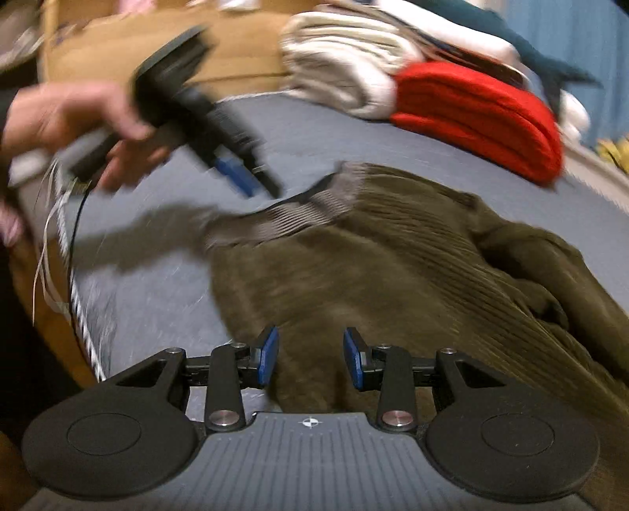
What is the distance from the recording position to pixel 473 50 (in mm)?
675

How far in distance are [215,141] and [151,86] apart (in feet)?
0.263

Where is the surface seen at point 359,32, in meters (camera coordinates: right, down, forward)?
(0.176, -0.894, 0.856)

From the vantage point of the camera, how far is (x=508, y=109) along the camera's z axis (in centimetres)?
61.4

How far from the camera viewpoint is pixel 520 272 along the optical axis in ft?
0.957

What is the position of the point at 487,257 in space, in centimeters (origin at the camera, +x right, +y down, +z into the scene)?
(22.5, -1.0, 33.3)

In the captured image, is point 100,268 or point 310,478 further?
point 100,268

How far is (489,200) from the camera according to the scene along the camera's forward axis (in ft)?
1.717

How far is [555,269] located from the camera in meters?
0.251

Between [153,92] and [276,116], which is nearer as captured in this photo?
[153,92]

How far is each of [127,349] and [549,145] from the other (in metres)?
1.012

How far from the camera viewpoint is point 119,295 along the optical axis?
0.795ft

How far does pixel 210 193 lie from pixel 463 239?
0.372 metres

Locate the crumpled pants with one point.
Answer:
[393,275]

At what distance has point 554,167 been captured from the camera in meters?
0.612

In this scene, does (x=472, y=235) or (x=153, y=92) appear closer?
(x=153, y=92)

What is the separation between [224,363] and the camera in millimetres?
81

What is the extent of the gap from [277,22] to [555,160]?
4.160 feet
